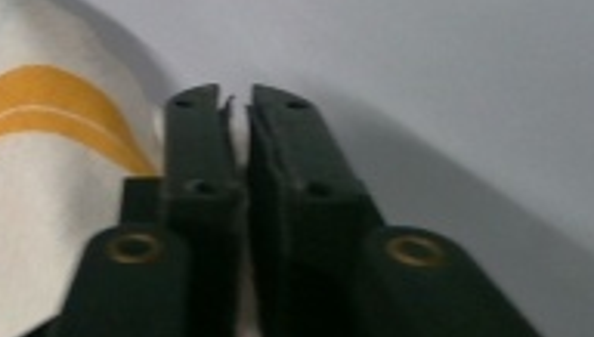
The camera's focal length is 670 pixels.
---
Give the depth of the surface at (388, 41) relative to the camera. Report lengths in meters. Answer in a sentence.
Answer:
That's 0.122m.
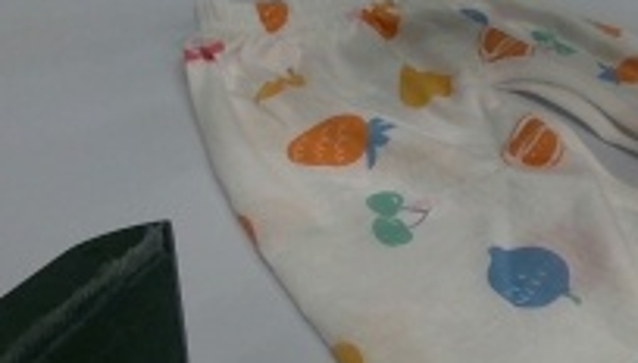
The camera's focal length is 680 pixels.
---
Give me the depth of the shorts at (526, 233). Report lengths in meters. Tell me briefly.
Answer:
0.233m or so.
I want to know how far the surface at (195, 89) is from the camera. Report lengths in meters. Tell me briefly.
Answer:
Close to 0.302m.
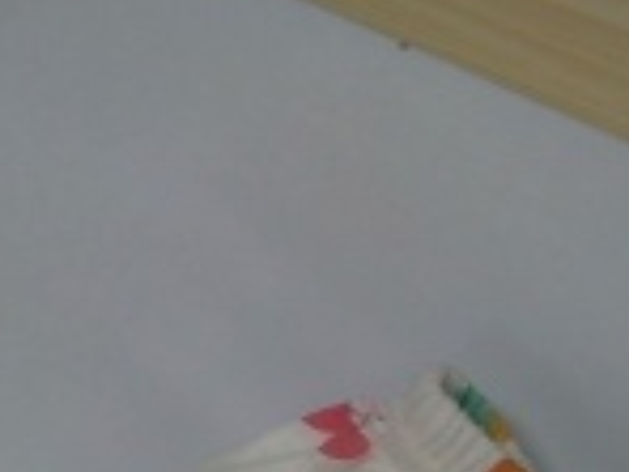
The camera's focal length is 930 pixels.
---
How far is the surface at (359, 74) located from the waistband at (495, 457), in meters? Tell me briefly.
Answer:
~0.168m
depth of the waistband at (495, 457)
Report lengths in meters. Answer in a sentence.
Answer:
Its depth is about 0.194m.
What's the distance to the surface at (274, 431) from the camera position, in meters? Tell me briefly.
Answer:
About 0.220m from the camera.
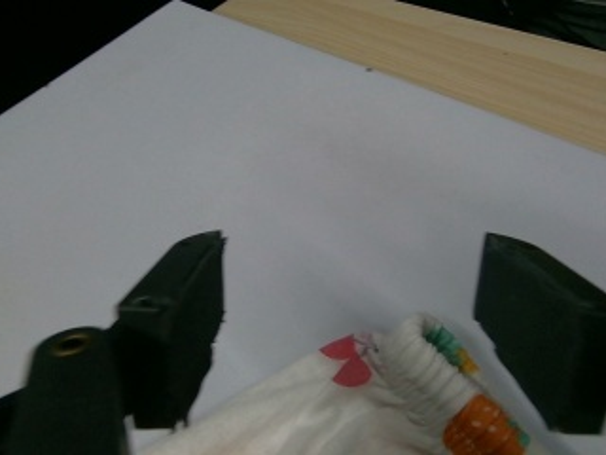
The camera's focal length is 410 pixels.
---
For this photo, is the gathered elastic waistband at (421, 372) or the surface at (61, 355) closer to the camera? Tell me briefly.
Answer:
The surface at (61, 355), by the look of it.
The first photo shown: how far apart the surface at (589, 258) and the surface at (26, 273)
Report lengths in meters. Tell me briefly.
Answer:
Just about 0.077m.
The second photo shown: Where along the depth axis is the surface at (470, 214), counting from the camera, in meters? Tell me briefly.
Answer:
Looks like 0.243m.
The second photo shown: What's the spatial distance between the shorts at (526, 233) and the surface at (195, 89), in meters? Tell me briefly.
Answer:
About 0.153m.
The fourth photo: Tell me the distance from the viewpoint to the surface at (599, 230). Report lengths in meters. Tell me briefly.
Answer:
Depth: 0.148m.
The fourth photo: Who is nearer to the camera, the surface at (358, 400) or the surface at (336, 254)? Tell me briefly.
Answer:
Looks like the surface at (358, 400).
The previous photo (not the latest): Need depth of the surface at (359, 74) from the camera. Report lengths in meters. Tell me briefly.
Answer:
Looks like 0.327m.
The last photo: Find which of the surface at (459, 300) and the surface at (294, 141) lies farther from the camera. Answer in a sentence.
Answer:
The surface at (294, 141) sits farther back.
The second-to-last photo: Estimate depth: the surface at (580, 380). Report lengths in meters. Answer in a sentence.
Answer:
Its depth is about 0.230m.
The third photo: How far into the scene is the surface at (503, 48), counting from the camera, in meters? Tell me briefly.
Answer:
Maybe 0.364m.
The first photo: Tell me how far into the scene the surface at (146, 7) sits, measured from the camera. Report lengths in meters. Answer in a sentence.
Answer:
The camera is 0.140m from the surface at (146, 7).
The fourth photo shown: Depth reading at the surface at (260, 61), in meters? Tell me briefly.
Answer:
About 0.260m.
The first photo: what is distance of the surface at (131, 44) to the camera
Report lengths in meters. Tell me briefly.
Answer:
Close to 0.138m.
